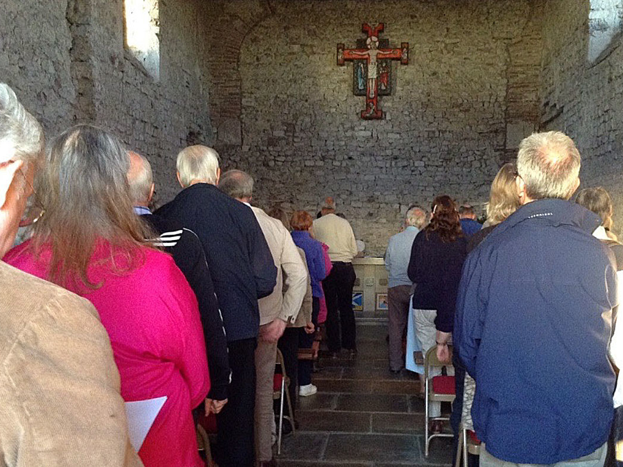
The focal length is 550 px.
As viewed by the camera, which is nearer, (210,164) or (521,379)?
(521,379)

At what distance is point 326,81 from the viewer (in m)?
10.5

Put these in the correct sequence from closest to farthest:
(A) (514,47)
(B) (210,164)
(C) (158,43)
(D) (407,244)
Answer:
(B) (210,164) → (D) (407,244) → (C) (158,43) → (A) (514,47)

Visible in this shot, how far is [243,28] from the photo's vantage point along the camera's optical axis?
10.4 metres

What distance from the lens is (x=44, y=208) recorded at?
1.38 metres

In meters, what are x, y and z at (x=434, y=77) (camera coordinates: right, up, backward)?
(2.31, 2.93, -10.31)

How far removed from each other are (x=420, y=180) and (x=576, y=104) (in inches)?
133

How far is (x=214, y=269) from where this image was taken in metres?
2.33

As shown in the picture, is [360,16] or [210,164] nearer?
[210,164]

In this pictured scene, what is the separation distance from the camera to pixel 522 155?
1721 millimetres

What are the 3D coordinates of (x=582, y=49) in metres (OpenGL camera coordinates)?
(3.62, 2.46, -7.28)

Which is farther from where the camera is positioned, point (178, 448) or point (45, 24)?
point (45, 24)

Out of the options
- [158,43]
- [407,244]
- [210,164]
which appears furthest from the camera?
[158,43]

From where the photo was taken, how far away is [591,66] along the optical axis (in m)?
6.92

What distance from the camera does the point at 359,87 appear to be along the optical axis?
10.4 metres

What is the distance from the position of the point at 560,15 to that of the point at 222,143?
618cm

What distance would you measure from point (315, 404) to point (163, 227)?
264 cm

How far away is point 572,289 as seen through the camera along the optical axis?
61.6 inches

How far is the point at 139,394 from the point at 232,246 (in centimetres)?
111

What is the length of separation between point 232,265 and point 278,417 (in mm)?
1612

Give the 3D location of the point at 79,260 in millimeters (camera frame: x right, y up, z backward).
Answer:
(-524, -62, -1276)

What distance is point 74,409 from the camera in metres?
0.67

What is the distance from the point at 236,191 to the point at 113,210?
1404 millimetres
